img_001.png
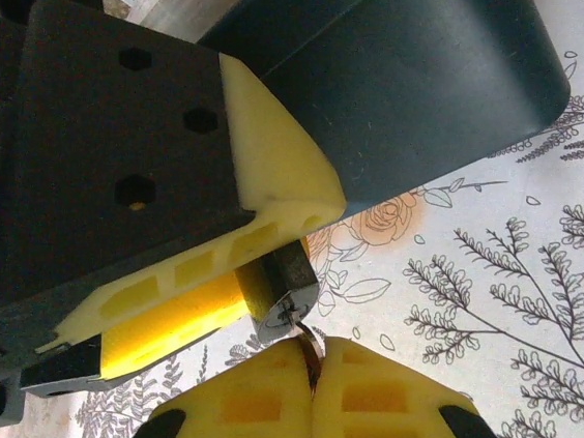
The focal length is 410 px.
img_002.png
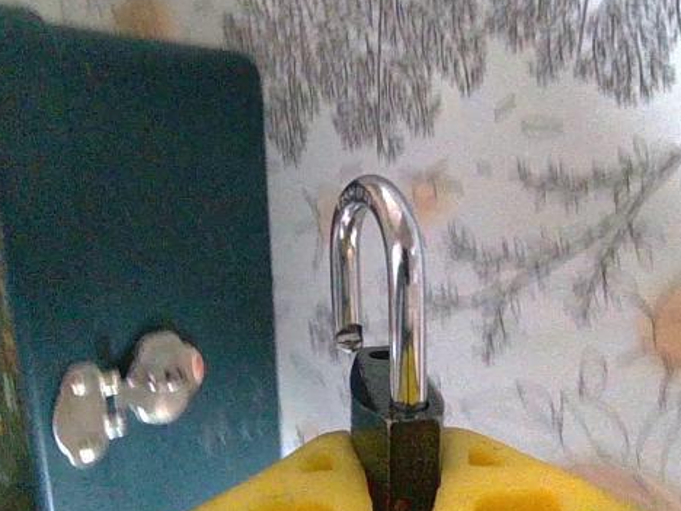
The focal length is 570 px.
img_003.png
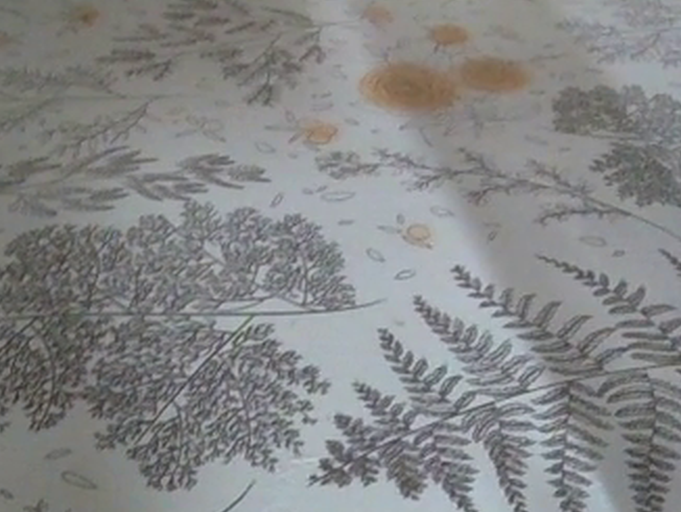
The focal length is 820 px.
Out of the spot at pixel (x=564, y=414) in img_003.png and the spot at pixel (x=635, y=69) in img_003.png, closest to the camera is the spot at pixel (x=564, y=414) in img_003.png.
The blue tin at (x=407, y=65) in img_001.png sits 0.09 m from the camera.
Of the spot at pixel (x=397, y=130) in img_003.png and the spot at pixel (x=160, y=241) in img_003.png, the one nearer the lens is the spot at pixel (x=160, y=241) in img_003.png.
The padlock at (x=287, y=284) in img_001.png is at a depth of 0.09 m.
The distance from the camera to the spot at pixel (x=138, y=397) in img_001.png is 0.23 m.
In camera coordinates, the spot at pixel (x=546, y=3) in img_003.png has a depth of 0.42 m.
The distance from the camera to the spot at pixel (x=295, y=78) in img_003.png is 0.34 m.
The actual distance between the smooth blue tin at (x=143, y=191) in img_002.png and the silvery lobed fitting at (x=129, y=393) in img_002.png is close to 0.05 m.
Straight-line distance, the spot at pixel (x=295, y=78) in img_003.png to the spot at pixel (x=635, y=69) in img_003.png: 0.16 m.
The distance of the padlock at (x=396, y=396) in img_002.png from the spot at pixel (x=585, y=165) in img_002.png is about 0.07 m.
